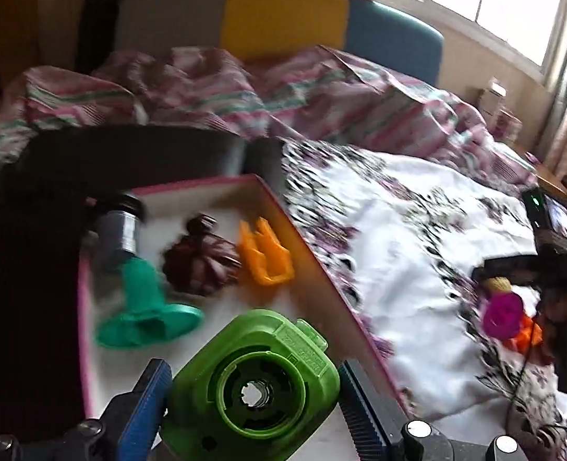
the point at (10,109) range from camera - 48 centimetres
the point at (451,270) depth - 37 centimetres
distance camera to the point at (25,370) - 17 centimetres
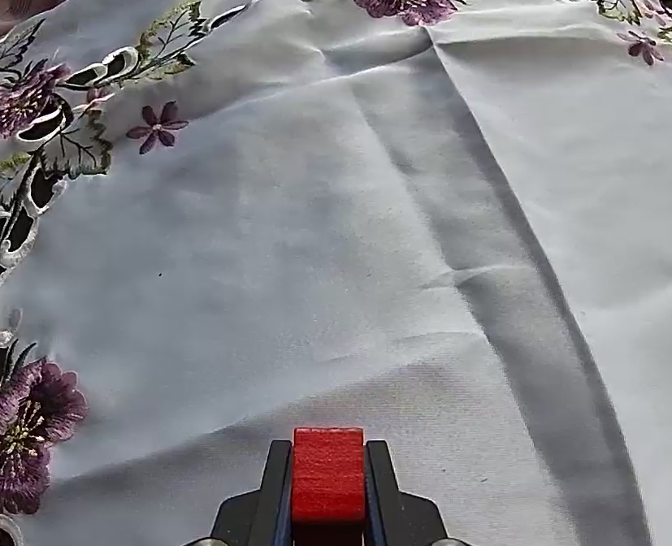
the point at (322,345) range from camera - 16 centimetres
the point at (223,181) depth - 20 centimetres
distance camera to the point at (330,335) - 16 centimetres
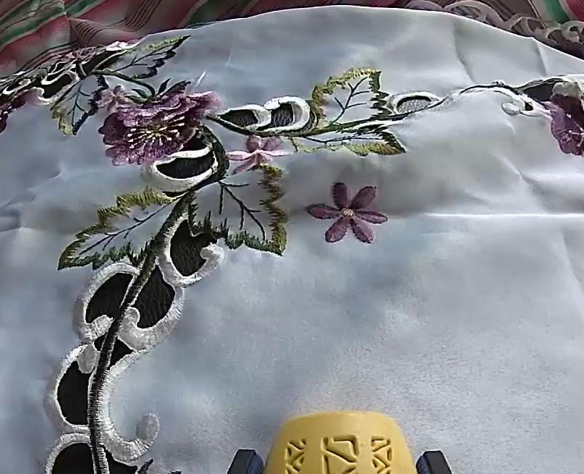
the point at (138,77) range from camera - 25 centimetres
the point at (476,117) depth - 20 centimetres
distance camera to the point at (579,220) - 17 centimetres
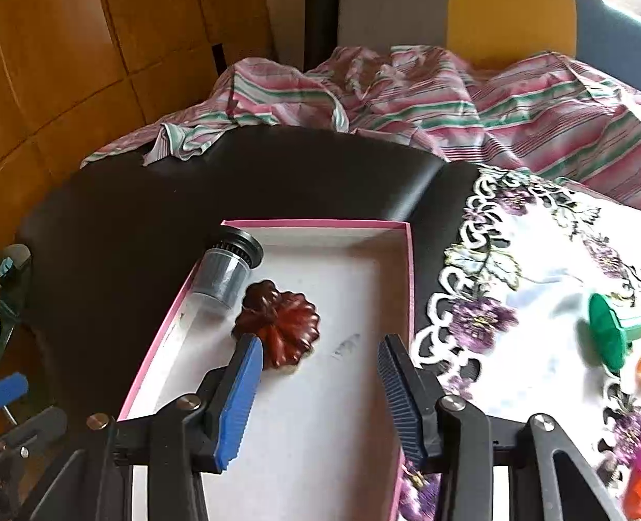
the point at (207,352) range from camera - 25 centimetres
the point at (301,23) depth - 116 centimetres
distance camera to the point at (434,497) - 15 centimetres
